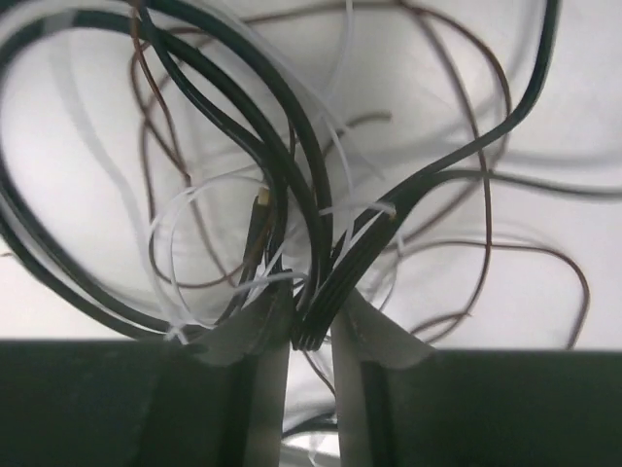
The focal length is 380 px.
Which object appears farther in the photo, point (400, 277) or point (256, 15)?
point (400, 277)

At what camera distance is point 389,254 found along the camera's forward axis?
16.5cm

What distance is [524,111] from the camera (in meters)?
0.131

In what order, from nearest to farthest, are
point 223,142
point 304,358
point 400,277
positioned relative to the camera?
1. point 223,142
2. point 400,277
3. point 304,358

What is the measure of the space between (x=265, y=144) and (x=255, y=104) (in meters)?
0.014

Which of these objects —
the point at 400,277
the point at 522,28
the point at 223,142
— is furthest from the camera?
the point at 400,277

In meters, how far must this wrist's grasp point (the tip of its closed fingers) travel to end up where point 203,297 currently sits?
0.066

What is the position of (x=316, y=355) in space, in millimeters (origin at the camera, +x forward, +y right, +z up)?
(200, 2, -62)

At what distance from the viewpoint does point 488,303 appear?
6.81 inches

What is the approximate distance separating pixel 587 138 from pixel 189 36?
0.475 ft

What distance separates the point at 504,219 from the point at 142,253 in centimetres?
16.0

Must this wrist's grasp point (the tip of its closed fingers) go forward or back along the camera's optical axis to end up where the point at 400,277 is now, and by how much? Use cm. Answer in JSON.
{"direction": "forward", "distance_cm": 2.1}

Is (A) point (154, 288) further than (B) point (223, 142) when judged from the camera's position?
Yes

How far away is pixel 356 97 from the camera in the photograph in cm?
13.4

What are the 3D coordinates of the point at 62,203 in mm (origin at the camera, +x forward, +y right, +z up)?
(167, -111, 15)

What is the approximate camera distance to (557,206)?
14.7 centimetres

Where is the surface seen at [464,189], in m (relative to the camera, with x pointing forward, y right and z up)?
(0.147, 0.059, 0.019)

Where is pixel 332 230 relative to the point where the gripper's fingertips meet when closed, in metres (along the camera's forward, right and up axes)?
(0.003, 0.010, 0.021)

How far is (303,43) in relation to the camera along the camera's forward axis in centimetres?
12.6

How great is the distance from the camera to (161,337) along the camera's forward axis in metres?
0.195

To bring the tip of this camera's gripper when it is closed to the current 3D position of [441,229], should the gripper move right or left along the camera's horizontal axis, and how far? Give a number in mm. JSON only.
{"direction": "right", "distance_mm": 55}

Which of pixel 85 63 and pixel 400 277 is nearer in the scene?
pixel 85 63

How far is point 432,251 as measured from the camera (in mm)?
162

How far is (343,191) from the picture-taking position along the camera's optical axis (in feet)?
0.497

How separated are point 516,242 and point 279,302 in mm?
107

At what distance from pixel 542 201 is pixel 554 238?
1.9 cm

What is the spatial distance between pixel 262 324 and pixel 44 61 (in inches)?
5.08
